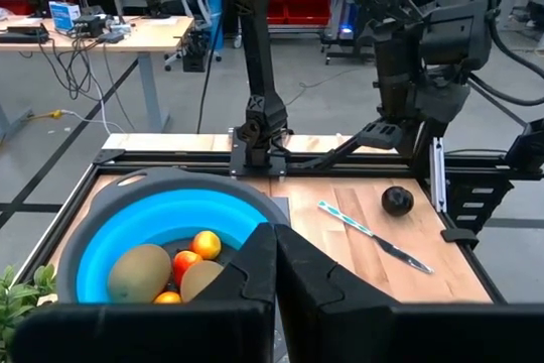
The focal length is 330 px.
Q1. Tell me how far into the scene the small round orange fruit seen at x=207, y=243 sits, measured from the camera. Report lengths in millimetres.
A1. 349mm

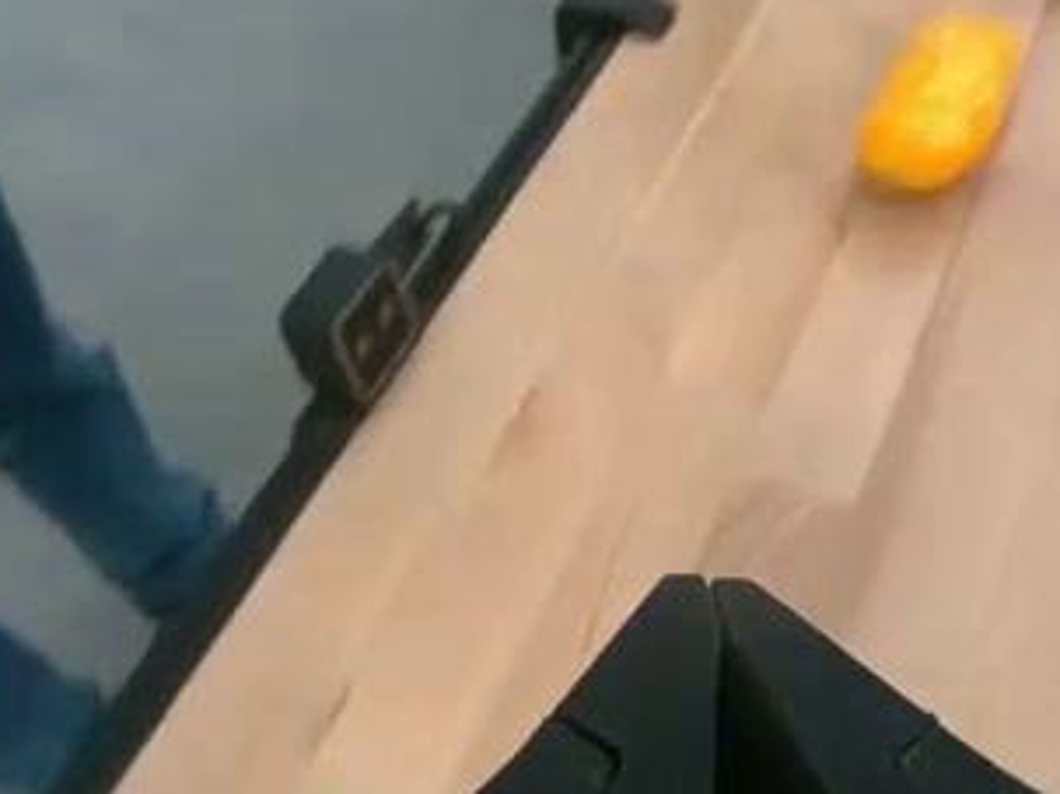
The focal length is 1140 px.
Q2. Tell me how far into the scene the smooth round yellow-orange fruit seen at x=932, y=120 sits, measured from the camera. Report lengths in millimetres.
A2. 479mm

